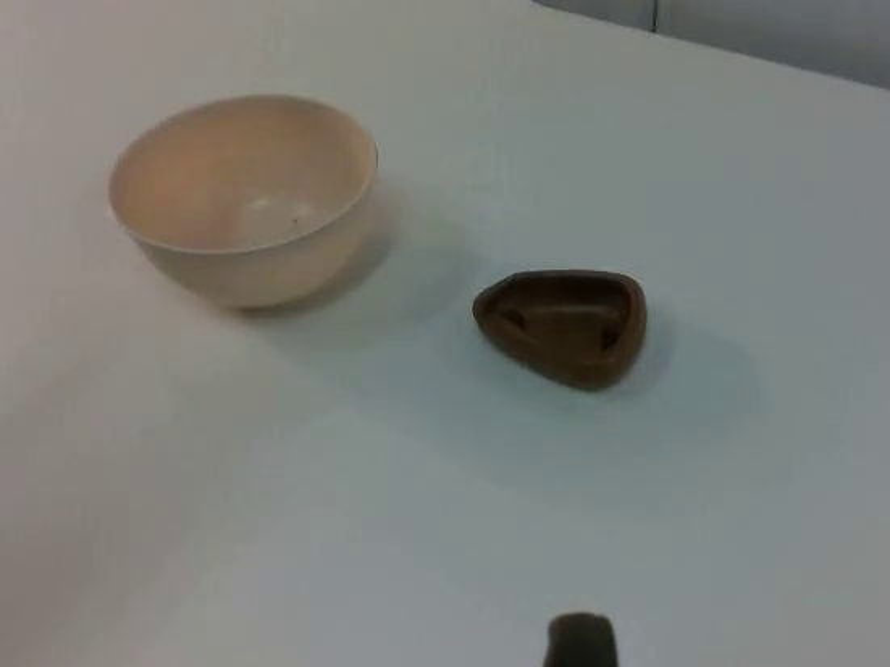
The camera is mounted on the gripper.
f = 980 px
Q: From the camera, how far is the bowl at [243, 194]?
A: The camera is 61.2 cm from the bowl at [243, 194].
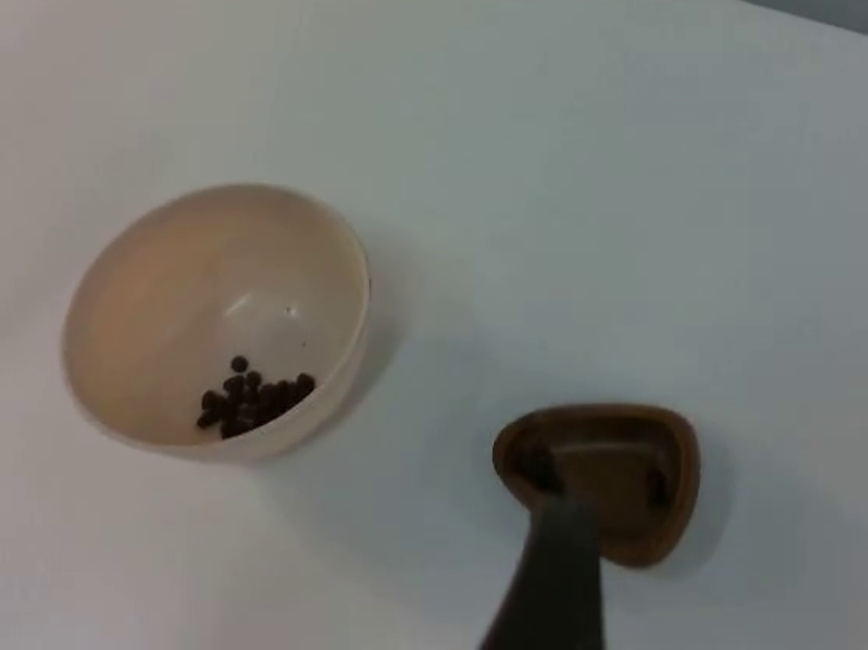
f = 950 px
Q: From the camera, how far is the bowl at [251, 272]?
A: The camera is 51.9 cm from the bowl at [251, 272].
